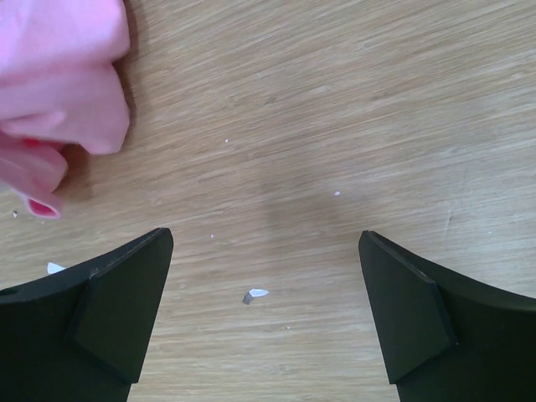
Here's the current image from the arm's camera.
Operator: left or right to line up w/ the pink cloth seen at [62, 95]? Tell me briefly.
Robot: The pink cloth seen at [62, 95] lies to the gripper's left.
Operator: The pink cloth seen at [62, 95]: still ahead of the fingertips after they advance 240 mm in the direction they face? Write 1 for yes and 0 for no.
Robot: 0
